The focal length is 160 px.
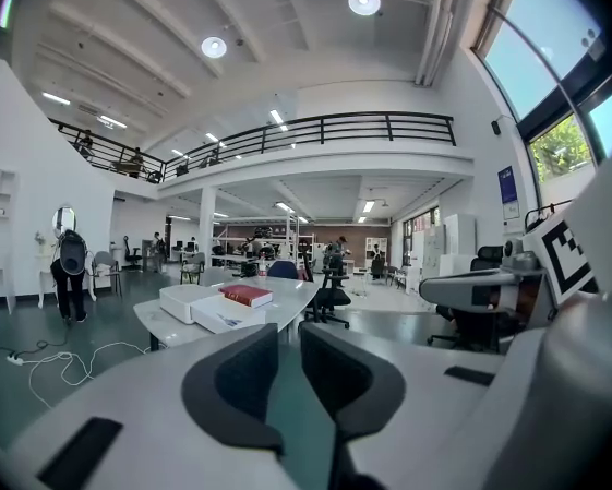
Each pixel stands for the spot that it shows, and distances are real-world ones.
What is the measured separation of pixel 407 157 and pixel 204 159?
4.688m

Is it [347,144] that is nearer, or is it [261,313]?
[261,313]

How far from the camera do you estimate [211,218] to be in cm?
335.7

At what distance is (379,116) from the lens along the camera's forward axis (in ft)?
8.529

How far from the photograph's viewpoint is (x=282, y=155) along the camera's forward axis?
2.734 metres

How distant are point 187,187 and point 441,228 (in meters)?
5.728

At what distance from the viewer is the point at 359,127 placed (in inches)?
106.27

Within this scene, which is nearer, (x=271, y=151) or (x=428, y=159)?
(x=428, y=159)

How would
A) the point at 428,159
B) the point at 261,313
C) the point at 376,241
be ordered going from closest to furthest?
the point at 261,313 → the point at 428,159 → the point at 376,241

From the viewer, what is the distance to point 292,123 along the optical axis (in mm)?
2955

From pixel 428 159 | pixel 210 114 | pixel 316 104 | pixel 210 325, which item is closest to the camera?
pixel 210 325

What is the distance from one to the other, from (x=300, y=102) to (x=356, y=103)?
120.3 cm

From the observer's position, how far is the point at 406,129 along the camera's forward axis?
248.0 cm

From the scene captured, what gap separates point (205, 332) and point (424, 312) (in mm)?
3654

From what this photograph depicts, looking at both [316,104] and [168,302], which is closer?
[168,302]

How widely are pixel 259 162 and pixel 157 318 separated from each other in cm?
302.5

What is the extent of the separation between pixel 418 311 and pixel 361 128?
3.754m

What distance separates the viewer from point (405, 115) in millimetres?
2440

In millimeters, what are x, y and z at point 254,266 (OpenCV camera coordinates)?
(-1116, 481, 3473)

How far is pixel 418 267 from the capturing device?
4410 mm

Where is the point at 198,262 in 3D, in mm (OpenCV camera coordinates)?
(-2191, 360, 2949)

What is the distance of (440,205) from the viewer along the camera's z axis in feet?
10.950

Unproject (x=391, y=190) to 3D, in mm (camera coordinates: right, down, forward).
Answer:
(2227, -1411, 3983)
